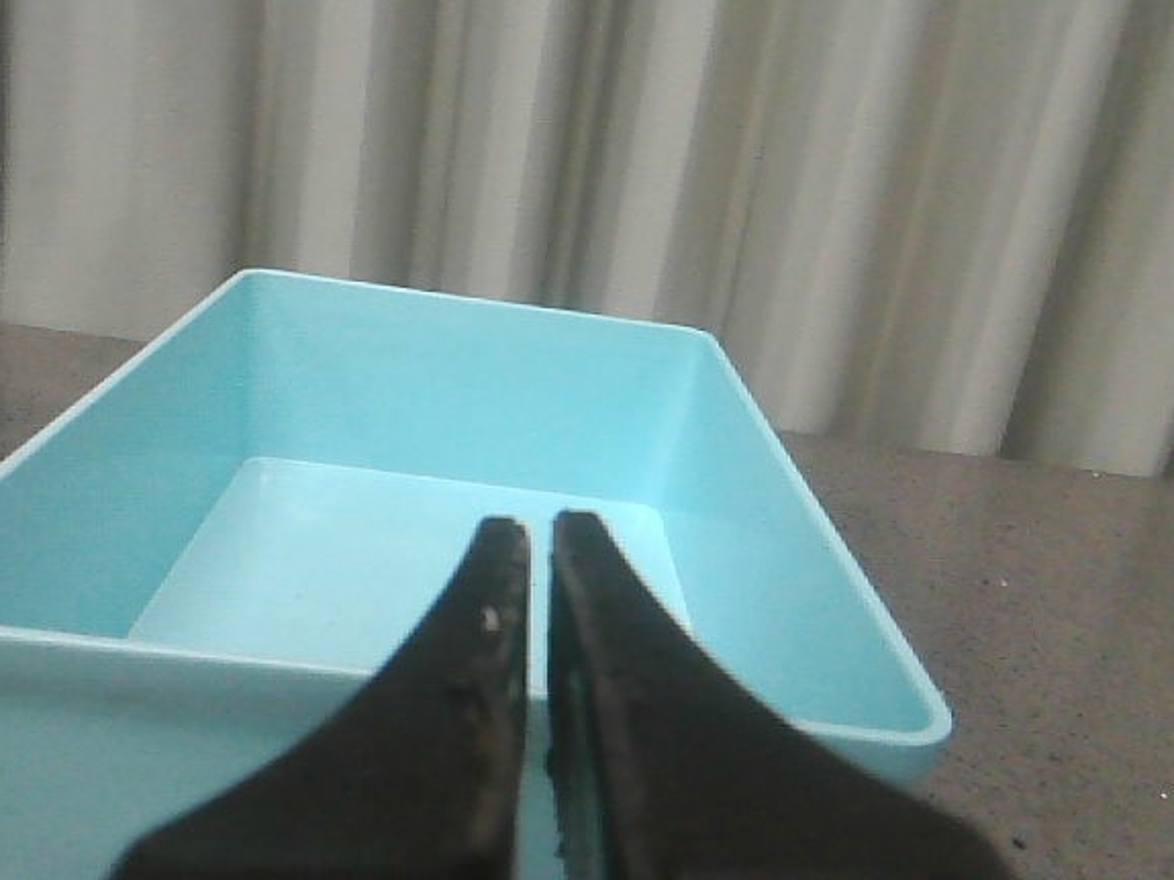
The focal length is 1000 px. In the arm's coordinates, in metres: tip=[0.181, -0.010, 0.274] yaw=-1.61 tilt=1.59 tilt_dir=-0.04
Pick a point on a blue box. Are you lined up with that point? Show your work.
Blue box: at (180, 574)
Going straight down, the gripper lands: below the image
Offset right in the image ≈ -0.104 m
Offset up in the image ≈ 0.255 m
Image right, in the arm's axes = (cos(yaw), sin(yaw)) = (cos(-1.61), sin(-1.61)) = (-0.039, -0.999)
Image up, in the arm's axes = (-sin(yaw), cos(yaw)) = (0.999, -0.039)
Move = offset right × image right + offset up × image up = -0.104 × (-0.039, -0.999) + 0.255 × (0.999, -0.039) = (0.259, 0.094) m
Target = tip + move = (0.181, -0.010) + (0.259, 0.094) = (0.440, 0.084) m
Distance to move = √(0.259² + 0.094²) = 0.276 m
Lined up (within 0.02 m)? 0.276 ≥ 0.02, so no
